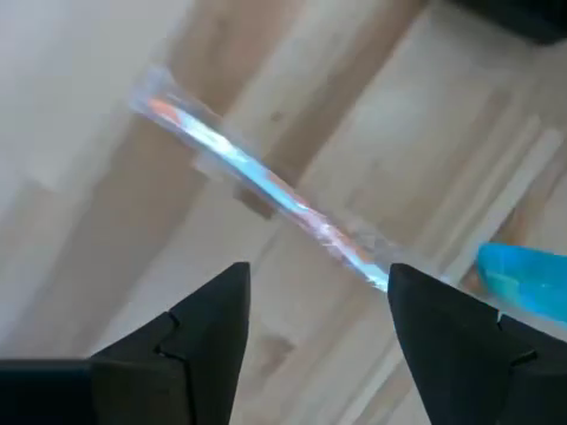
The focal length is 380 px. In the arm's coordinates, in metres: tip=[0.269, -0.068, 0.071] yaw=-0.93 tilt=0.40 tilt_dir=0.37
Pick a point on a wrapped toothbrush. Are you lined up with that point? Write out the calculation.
Wrapped toothbrush: at (255, 183)
Where the gripper would land: (289, 263)
Error right in the image ≈ -0.015 m
Error up in the image ≈ 0.036 m
Image right, in the arm's axes = (cos(yaw), sin(yaw)) = (cos(-0.93), sin(-0.93)) = (0.598, -0.802)
Image up, in the arm's axes = (-sin(yaw), cos(yaw)) = (0.802, 0.598)
Move = error right × image right + error up × image up = -0.015 × (0.598, -0.802) + 0.036 × (0.802, 0.598) = (0.020, 0.034) m
Target = tip + move = (0.269, -0.068) + (0.020, 0.034) = (0.289, -0.034) m
Distance to move = √(0.020² + 0.034²) = 0.039 m
Lined up (within 0.02 m)? 0.039 ≥ 0.02, so no
